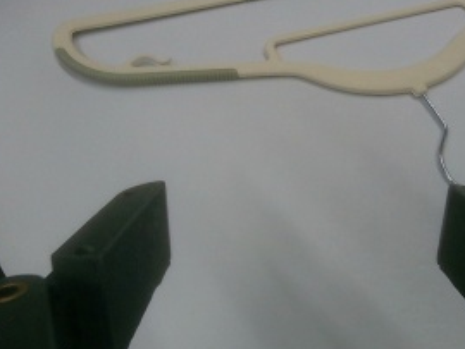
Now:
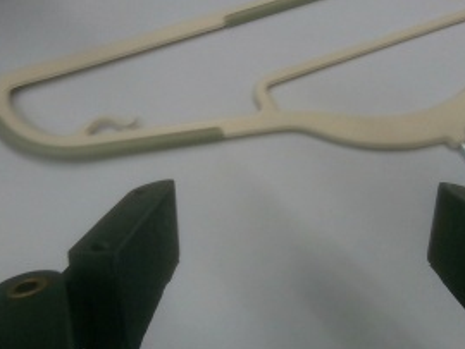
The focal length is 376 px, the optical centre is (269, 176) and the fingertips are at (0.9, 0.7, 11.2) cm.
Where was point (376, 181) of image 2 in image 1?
[353, 116]
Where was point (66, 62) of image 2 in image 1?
[118, 16]
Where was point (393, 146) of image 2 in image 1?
[369, 93]
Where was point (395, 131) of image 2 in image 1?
[372, 82]
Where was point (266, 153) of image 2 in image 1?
[269, 91]
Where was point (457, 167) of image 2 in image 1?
[418, 111]
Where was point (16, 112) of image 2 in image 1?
[76, 48]
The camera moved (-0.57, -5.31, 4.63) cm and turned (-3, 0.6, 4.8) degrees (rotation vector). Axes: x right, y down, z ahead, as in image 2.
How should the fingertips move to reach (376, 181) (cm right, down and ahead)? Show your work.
In image 1: (353, 116)
Lens distortion: small
Without the rotation = (353, 116) rotated by (3, -0.6, -4.8) degrees = (344, 89)
Shift in y = 89 - 181 = -92 px
Pixels from centre = 89 - 176 = -87 px
Depth = (focal length * move down - pixels from centre * move ahead) / shift = (376 * (-5.31) - (-87) * 4.63) / (-92) = (-1996.56 - (-402.81)) / (-92) = -1593.75 / (-92) = 17.3 cm
Right of the camera = (x - centre x) * depth / focal length = (376 - 269) * 17.3 / 376 = 4.9 cm
Down from the camera = (y - centre y) * depth / focal length = (181 - 176) * 17.3 / 376 = 0.2 cm
From the fingertips = (right, down, depth) - fingertips = (4.9, 0.2, 17.3) - (0.9, 0.7, 11.2) = (4.0, -0.5, 6.1) cm
Would closing now pinch that exact spot? no
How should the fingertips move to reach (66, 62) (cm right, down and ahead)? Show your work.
In image 1: (118, 16)
Lens distortion: small
Without the rotation = (118, 16) rotated by (3, -0.6, -4.8) degrees = (96, 5)
Shift in y = 5 - 62 = -57 px
Pixels from centre = 5 - 176 = -171 px
Depth = (focal length * move down - pixels from centre * move ahead) / shift = (376 * (-5.31) - (-171) * 4.63) / (-57) = (-1996.56 - (-791.73)) / (-57) = -1204.83 / (-57) = 21.1 cm
Right of the camera ≈ -11.5 cm
Down from the camera ≈ -6.5 cm
From the fingertips = (right, down, depth) - fingertips = (-11.5, -6.5, 21.1) - (0.9, 0.7, 11.2) = (-12.4, -7.2, 9.9) cm
Would closing now pinch that exact spot? no
